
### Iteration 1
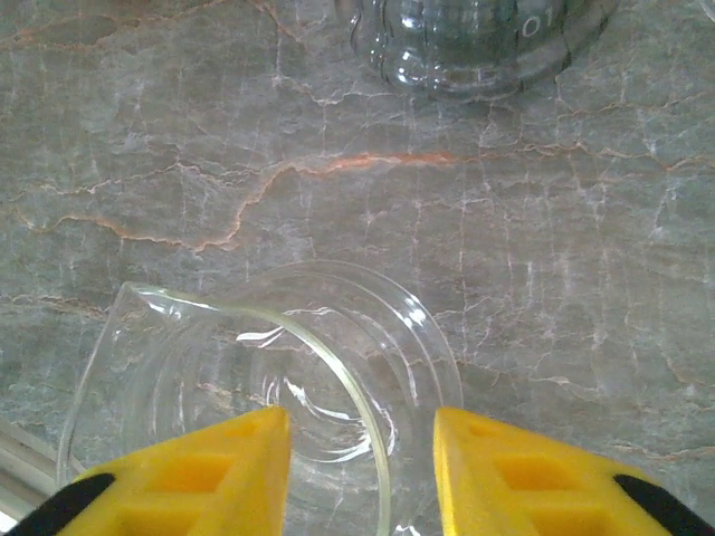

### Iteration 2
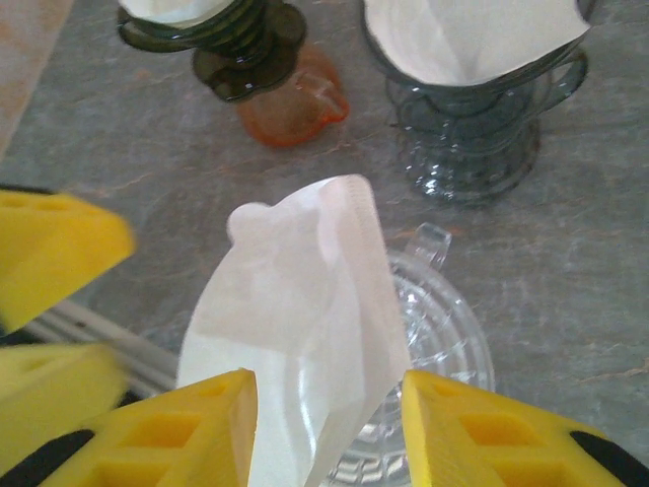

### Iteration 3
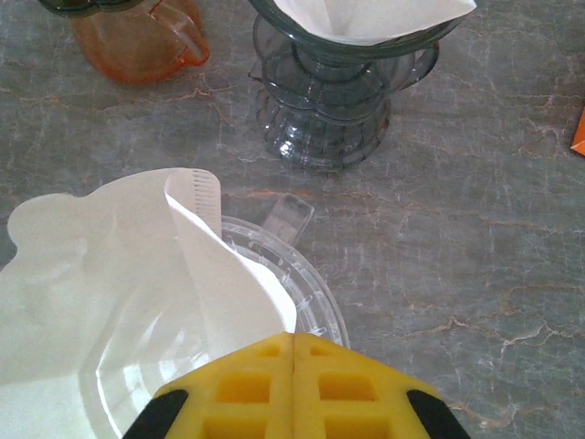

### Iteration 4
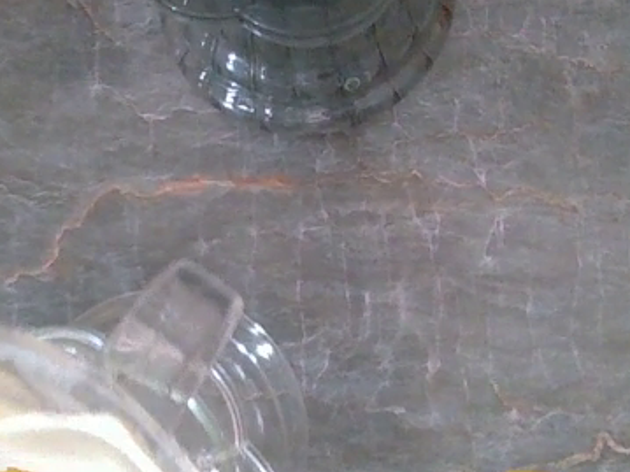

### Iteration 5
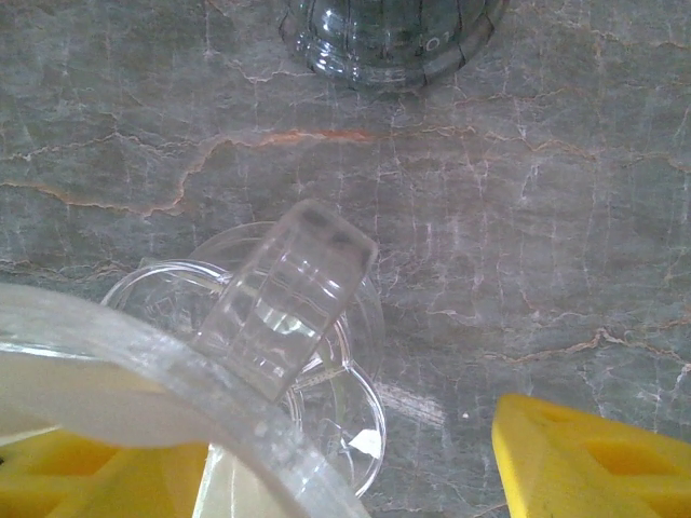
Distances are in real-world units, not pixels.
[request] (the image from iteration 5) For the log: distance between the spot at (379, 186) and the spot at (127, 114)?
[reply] 132 mm
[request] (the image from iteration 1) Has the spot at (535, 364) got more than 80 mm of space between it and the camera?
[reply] yep
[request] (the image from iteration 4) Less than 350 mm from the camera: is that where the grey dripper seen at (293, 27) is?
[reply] yep
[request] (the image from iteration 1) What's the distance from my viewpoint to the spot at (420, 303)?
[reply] 179 mm
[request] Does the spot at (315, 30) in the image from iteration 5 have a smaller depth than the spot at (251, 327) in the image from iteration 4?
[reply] yep
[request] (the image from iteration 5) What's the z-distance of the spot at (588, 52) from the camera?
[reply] 198 mm
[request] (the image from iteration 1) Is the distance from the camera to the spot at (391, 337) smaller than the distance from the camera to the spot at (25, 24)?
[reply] yep
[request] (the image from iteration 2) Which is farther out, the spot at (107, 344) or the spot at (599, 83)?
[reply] the spot at (107, 344)
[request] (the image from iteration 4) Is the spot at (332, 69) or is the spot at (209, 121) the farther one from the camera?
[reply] the spot at (209, 121)
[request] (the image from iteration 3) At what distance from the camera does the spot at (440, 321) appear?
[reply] 290 mm
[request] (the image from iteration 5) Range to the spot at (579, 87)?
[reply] 200 mm
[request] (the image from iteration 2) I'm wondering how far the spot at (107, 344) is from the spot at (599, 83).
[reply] 508 mm
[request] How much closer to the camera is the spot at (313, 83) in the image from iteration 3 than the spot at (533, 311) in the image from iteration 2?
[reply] 87 mm
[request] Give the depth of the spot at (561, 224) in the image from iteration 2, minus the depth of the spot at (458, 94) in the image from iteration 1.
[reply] 137 mm
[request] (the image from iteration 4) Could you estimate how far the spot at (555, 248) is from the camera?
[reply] 269 mm
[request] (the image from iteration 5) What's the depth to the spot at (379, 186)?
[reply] 210 mm
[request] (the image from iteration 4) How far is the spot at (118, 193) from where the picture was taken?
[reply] 274 mm
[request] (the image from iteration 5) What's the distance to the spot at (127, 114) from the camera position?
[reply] 212 mm
